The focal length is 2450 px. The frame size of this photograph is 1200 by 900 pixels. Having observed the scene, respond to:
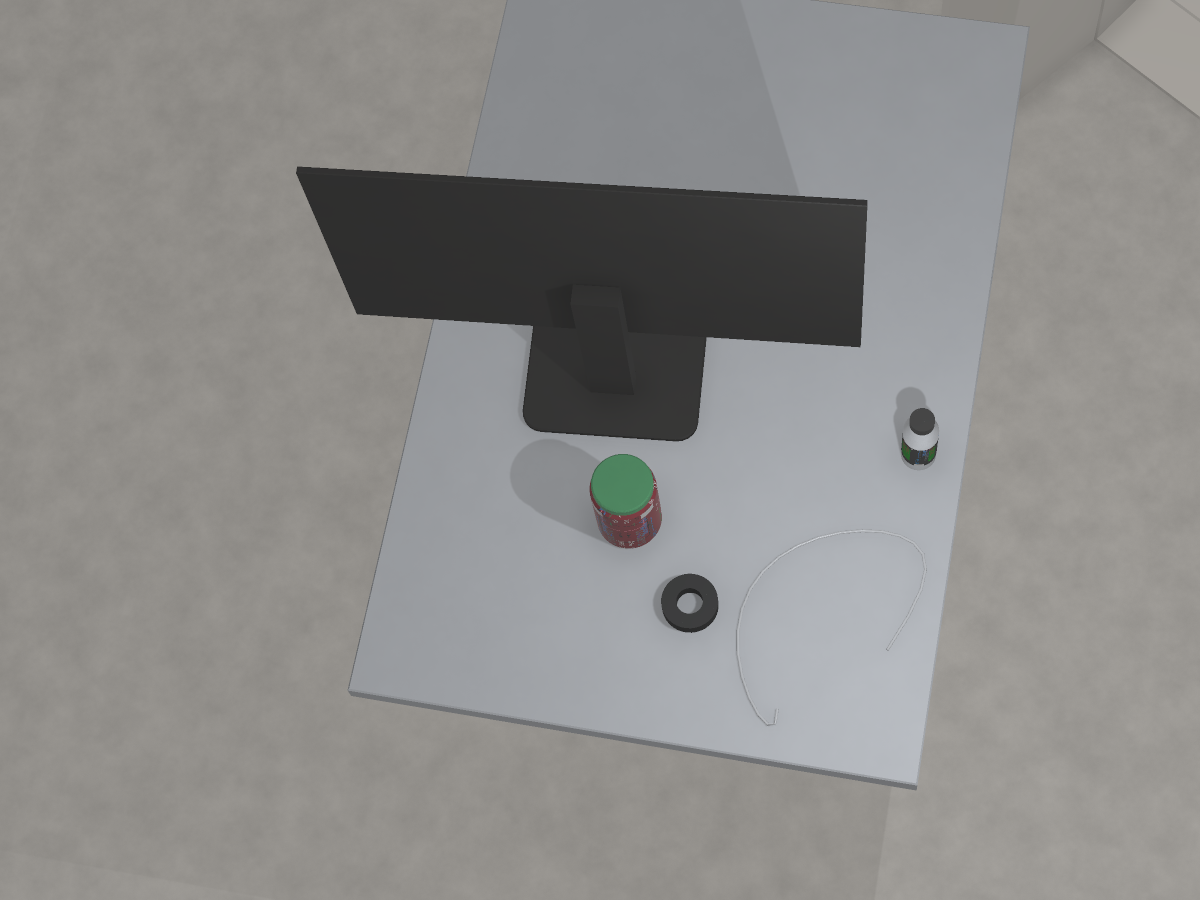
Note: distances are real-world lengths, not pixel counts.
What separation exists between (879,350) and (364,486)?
115.4 cm

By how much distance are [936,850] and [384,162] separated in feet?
4.817

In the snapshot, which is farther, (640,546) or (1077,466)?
(1077,466)

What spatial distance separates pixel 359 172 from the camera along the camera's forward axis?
261.6 cm

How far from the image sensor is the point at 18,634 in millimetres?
3896

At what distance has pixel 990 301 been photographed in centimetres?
396.2

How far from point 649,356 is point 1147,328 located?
3.874 ft

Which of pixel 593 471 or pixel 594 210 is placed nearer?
pixel 594 210

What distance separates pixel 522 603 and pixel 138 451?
3.995 feet

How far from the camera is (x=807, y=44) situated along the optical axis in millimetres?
3221

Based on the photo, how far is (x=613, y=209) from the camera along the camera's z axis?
2.625m

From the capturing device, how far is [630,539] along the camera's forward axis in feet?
9.701

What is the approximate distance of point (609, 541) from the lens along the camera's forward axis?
298.9 centimetres

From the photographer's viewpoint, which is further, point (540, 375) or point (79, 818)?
point (79, 818)

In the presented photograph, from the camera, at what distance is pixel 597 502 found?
288.4cm

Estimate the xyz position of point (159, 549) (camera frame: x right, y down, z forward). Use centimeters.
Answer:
(-70.6, 15.9, 392.8)

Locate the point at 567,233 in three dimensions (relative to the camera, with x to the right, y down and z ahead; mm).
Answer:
(-36, -238, 2694)

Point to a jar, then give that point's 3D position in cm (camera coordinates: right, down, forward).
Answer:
[625, 501], at (3.0, 6.0, 287.6)
